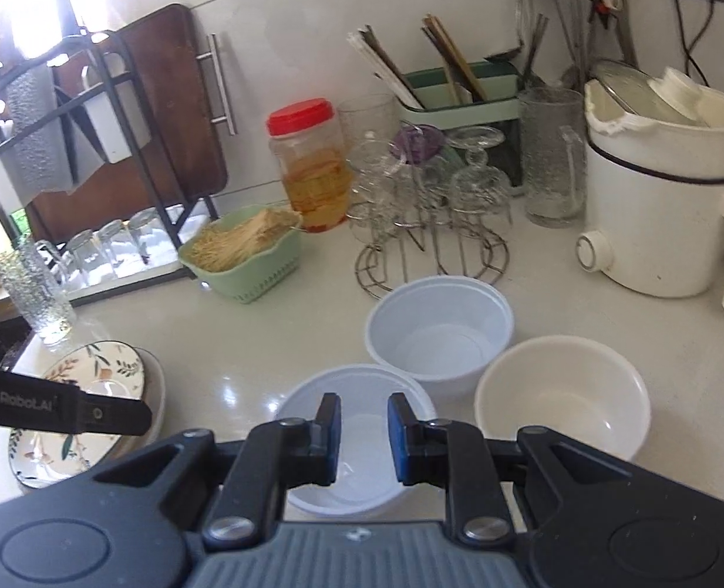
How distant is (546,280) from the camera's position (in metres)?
0.41

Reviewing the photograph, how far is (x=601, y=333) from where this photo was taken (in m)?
0.34

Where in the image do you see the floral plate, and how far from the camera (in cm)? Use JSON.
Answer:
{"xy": [101, 371], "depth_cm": 39.8}

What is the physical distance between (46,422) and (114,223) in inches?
22.09

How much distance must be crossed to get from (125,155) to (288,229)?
9.43 inches

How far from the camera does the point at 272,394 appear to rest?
374 millimetres

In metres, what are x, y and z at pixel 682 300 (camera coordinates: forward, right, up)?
(0.342, 0.313, -0.005)

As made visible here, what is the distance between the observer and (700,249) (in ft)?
0.99

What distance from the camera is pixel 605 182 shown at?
0.34 m

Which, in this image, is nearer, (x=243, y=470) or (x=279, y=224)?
(x=243, y=470)

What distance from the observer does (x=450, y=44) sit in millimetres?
457

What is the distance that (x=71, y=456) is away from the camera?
12.44 inches

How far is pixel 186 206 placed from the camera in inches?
22.62

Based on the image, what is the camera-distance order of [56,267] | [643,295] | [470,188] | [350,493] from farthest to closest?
[56,267] > [470,188] > [643,295] > [350,493]

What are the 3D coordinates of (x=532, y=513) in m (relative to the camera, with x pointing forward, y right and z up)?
(0.072, 0.033, -0.042)

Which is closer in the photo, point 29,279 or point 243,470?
point 243,470

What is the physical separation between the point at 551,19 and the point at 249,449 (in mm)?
611

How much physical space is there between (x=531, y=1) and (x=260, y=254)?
465 mm
